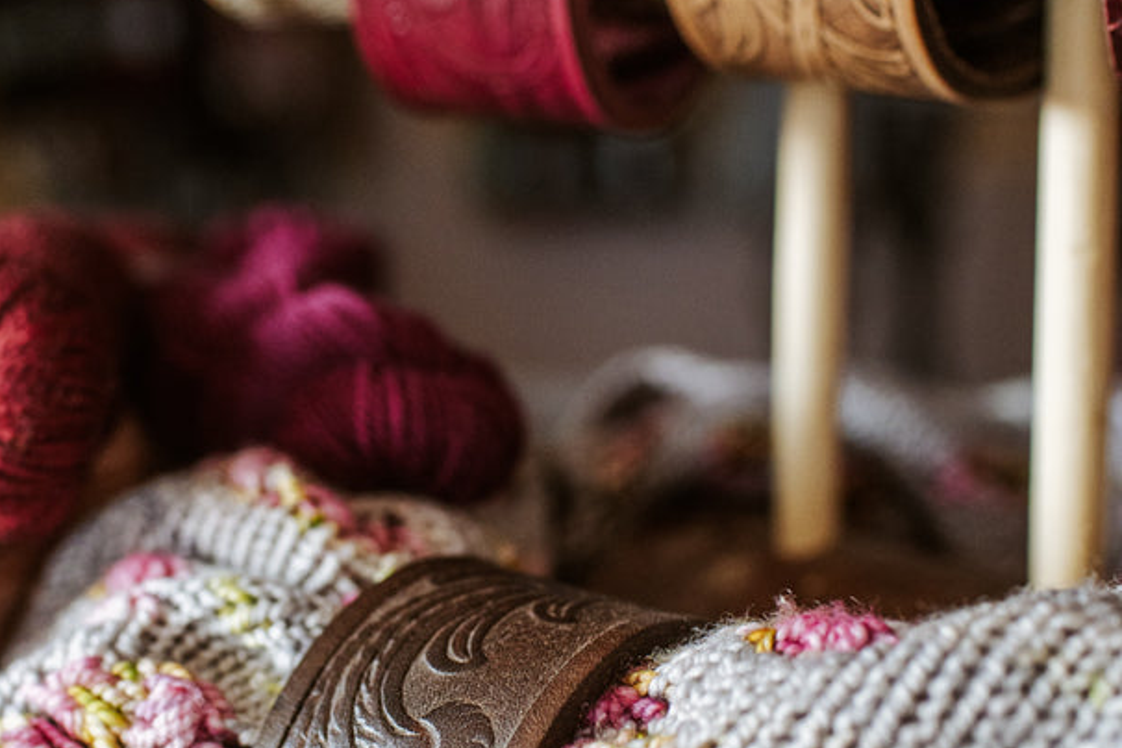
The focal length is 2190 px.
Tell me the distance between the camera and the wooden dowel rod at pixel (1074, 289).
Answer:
Roughly 47.1 centimeters from the viewpoint.
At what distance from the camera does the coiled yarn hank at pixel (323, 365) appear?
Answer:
It's 47.8 centimeters away.
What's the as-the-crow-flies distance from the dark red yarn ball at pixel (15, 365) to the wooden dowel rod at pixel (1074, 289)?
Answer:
Close to 22.4 centimeters.
